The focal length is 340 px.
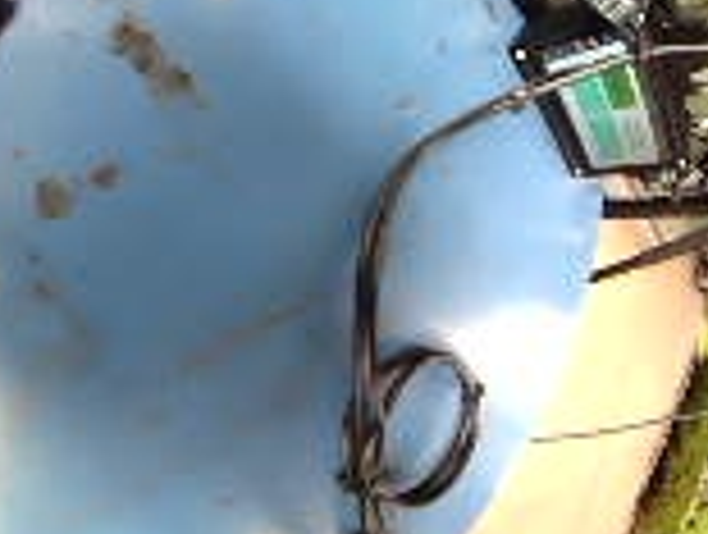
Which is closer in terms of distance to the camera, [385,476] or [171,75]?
[171,75]

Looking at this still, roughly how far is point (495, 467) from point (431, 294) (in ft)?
0.499

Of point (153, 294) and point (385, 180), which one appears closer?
point (153, 294)

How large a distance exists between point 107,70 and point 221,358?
11.3 centimetres

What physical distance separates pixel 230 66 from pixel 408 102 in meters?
0.091

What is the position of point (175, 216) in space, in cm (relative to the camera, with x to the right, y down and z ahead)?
(-6.3, -1.7, 11.4)

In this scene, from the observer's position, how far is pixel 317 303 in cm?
14.5

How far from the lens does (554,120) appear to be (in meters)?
0.227

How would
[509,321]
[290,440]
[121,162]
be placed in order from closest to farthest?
[121,162], [290,440], [509,321]

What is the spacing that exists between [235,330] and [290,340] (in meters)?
0.023

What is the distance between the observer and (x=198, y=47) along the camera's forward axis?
111 millimetres

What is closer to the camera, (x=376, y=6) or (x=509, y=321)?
(x=376, y=6)

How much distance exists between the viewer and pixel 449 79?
0.179 meters

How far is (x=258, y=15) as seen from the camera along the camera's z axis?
121mm

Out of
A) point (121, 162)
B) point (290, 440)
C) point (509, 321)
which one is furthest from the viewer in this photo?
point (509, 321)

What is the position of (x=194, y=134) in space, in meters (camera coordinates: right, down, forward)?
(-0.059, -0.047, 0.115)

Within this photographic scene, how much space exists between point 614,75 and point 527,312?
176 millimetres

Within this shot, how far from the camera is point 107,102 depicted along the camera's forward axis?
97 mm

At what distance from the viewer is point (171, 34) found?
0.345ft

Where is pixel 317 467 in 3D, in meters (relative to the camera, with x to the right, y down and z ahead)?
(-0.018, 0.093, 0.147)

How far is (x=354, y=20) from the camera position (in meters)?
0.145

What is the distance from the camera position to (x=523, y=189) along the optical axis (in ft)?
0.726

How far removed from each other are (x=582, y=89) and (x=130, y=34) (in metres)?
0.264
